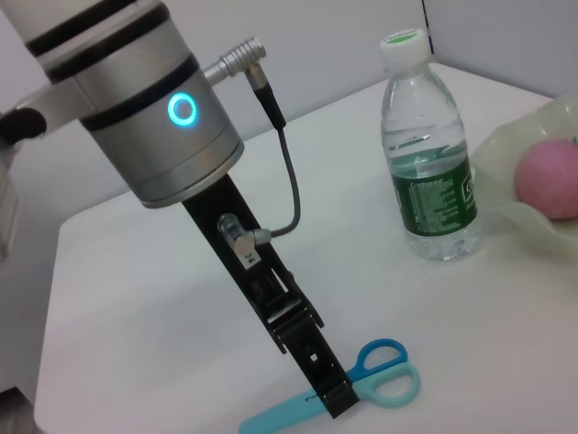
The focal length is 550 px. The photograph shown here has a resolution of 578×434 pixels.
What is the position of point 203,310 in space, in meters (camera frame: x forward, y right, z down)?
(0.500, -0.077, 0.084)

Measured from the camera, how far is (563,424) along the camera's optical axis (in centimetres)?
30.3

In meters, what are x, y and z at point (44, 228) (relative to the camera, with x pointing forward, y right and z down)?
(0.785, -0.341, 0.015)

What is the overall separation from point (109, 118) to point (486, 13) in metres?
0.580

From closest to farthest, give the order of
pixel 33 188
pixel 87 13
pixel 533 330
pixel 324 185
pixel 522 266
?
pixel 87 13, pixel 533 330, pixel 522 266, pixel 324 185, pixel 33 188

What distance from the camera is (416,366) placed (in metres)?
0.369

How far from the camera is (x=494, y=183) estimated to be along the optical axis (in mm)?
445

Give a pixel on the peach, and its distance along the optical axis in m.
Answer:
(550,178), 0.418 m

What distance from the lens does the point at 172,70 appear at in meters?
0.245

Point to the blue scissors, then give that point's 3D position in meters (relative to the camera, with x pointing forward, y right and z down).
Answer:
(361, 388), at (0.362, 0.047, 0.112)

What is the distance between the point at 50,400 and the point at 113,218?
0.313m

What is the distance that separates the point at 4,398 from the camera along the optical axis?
1673 mm

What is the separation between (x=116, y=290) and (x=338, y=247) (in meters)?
0.237

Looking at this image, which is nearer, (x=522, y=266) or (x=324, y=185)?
(x=522, y=266)

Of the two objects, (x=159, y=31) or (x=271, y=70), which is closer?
(x=159, y=31)

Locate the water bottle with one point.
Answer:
[427,154]

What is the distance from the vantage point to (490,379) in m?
0.343

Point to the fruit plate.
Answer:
[508,219]

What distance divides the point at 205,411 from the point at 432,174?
23.5cm

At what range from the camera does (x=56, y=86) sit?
23.5 centimetres

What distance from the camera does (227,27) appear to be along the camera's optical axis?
755mm
